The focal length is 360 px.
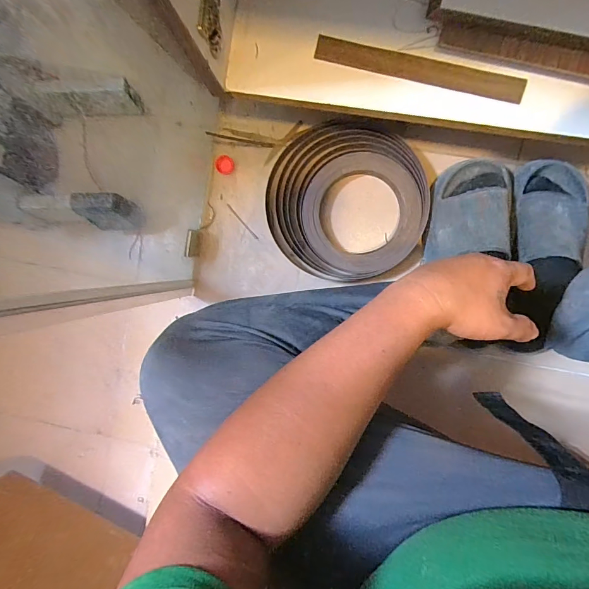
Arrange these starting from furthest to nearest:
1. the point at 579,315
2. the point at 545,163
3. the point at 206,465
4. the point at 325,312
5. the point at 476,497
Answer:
1. the point at 545,163
2. the point at 579,315
3. the point at 325,312
4. the point at 476,497
5. the point at 206,465

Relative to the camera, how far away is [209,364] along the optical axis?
33.4cm

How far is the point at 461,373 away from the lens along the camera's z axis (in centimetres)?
59.1

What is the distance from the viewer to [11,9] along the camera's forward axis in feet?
0.753

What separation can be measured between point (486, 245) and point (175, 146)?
0.538m

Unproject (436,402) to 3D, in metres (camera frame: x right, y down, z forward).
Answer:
(0.232, 0.177, 0.590)

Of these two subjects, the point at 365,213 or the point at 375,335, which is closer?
the point at 375,335

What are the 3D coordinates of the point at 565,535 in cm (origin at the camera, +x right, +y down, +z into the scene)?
(17.8, 15.8, 23.7)

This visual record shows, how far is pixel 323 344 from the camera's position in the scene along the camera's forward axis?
0.996ft

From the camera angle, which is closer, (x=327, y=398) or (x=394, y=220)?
(x=327, y=398)

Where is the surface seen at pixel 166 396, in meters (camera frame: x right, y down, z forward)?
(-0.120, 0.096, 0.338)

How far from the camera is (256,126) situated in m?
0.598

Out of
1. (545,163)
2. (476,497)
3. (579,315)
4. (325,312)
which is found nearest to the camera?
(476,497)

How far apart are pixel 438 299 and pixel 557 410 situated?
465 millimetres

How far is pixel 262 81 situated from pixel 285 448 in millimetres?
425

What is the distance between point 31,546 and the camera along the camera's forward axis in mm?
638

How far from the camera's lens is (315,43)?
0.440m

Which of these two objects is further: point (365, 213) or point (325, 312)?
point (365, 213)

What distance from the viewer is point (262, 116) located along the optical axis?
59.8 centimetres

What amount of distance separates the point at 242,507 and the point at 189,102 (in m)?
0.634

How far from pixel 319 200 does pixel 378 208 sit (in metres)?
0.097

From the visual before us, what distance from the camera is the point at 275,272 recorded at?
2.025ft

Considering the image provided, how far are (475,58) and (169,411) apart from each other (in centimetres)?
51.0
